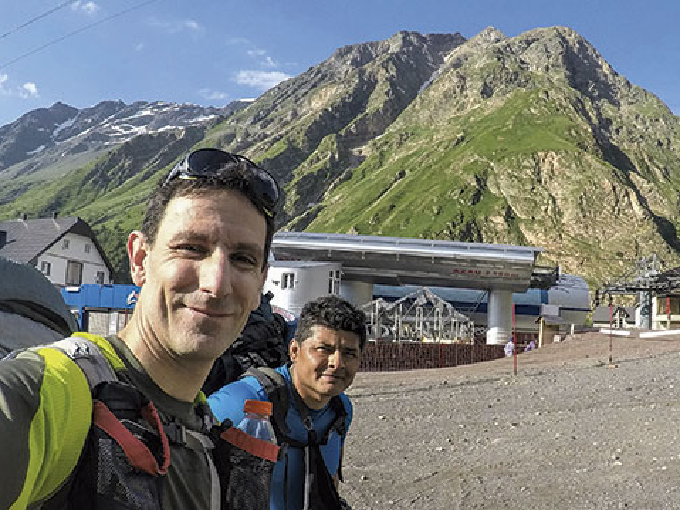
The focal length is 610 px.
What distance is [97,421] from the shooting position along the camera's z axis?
4.90 ft

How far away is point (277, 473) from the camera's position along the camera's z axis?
3.57 m

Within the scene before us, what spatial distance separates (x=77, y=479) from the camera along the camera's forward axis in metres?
1.47

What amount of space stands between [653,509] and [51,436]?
26.0ft

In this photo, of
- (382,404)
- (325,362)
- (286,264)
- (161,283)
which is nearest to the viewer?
(161,283)

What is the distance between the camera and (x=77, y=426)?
4.77 ft

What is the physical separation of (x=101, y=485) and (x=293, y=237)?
155ft

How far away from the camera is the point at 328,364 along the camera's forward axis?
3807mm

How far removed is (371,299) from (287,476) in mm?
47033

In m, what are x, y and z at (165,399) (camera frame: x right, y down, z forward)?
(-0.49, 0.42, 1.80)

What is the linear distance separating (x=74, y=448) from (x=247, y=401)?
5.42ft

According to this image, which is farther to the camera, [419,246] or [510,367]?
[419,246]

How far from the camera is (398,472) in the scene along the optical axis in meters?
10.6

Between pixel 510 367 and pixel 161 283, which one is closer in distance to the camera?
pixel 161 283

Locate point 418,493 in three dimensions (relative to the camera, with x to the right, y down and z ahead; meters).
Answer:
(1.23, 3.77, 9.18)

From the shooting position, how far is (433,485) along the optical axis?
375 inches

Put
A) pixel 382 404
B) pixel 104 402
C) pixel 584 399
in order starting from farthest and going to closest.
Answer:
pixel 382 404 > pixel 584 399 > pixel 104 402

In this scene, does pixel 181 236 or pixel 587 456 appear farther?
pixel 587 456

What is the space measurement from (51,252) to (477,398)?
61683 mm

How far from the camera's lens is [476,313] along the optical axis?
173 ft

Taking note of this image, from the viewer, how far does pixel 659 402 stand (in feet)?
44.1

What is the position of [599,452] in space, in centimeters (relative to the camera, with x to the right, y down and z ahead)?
(466, 355, 1004)

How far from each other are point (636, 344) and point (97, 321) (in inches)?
1725
